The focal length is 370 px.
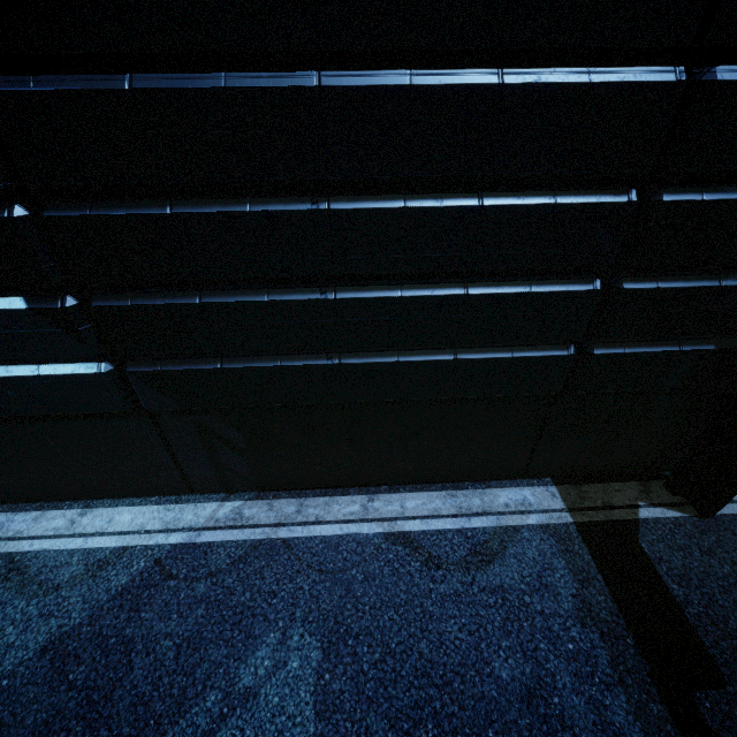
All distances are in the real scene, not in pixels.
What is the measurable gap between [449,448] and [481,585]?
2.03 metres

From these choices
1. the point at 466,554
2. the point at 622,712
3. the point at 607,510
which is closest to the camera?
the point at 622,712

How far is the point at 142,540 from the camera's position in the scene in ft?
19.7

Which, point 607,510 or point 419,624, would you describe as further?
point 607,510

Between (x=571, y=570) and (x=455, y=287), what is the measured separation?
4.70 m

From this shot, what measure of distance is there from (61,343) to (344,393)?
3.42m

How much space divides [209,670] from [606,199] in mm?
7106

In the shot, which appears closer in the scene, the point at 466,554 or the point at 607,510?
the point at 466,554

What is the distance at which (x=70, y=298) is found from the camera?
4.09 m

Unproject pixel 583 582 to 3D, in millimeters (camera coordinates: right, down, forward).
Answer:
(3174, 3157, 5445)

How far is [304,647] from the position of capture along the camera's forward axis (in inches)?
191

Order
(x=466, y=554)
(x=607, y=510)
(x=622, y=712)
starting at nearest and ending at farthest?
1. (x=622, y=712)
2. (x=466, y=554)
3. (x=607, y=510)

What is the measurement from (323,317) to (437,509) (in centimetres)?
407

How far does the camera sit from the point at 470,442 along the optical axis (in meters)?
6.13

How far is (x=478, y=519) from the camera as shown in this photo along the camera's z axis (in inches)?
245

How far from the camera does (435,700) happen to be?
4.42 m

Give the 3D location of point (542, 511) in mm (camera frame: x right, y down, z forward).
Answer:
(2998, 2464, 6332)

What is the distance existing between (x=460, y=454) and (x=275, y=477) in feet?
10.6

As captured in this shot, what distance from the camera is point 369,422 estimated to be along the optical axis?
5.71 metres

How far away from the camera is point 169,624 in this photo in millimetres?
5074

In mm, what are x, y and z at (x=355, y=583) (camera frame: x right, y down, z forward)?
(-196, 3185, 5465)

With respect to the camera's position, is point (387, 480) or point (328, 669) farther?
point (387, 480)

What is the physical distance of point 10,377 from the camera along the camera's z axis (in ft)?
15.1
